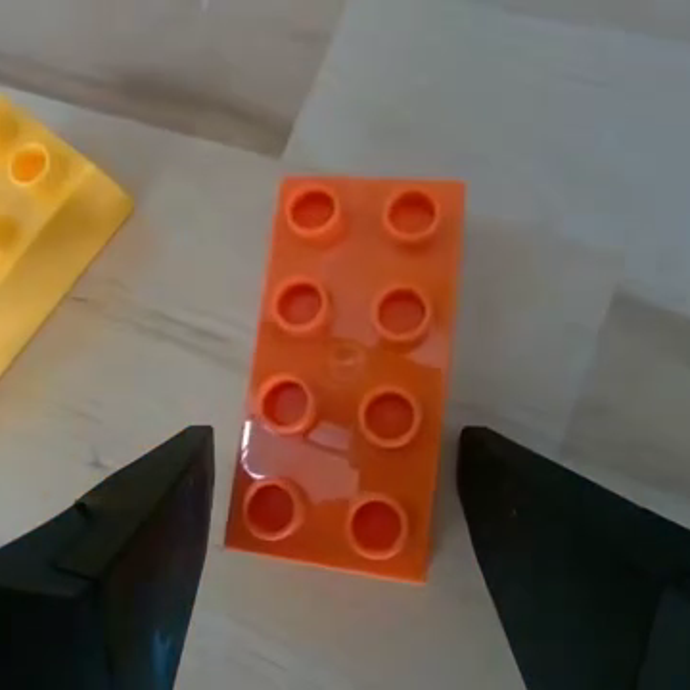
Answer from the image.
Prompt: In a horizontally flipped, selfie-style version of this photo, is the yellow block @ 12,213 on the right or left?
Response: Right.

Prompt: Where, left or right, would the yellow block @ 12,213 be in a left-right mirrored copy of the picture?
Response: Right.

